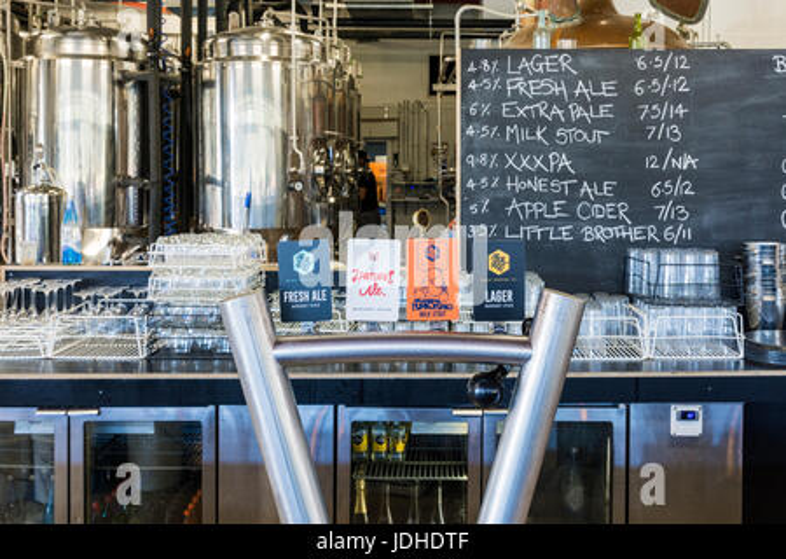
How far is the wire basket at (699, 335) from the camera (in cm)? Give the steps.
Endpoints: (643, 332), (742, 334)
Real size ≈ 33.4 cm
Size in the image = √((742 - 643)² + (334 - 332)²) = 99 px
Focal length ≈ 900 px
Depth = focal length × real size / size in the image = 900 × 33.4 / 99 = 303.6 cm
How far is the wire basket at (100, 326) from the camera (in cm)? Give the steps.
Endpoints: (49, 333), (151, 333)
Real size ≈ 34.6 cm
Size in the image = 151 - 49 = 102 px
Depth = focal length × real size / size in the image = 900 × 34.6 / 102 = 305.3 cm
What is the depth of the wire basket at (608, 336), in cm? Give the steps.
Endpoints: (574, 348), (644, 347)
Real size ≈ 23.6 cm
Size in the image = √((644 - 574)² + (348 - 347)²) = 70 px
Depth = focal length × real size / size in the image = 900 × 23.6 / 70 = 303.4 cm
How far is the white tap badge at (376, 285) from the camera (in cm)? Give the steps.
Endpoints: (374, 238), (373, 321)
Real size ≈ 25.9 cm
Size in the image = √((374 - 373)² + (321 - 238)²) = 83 px
Depth = focal length × real size / size in the image = 900 × 25.9 / 83 = 280.8 cm
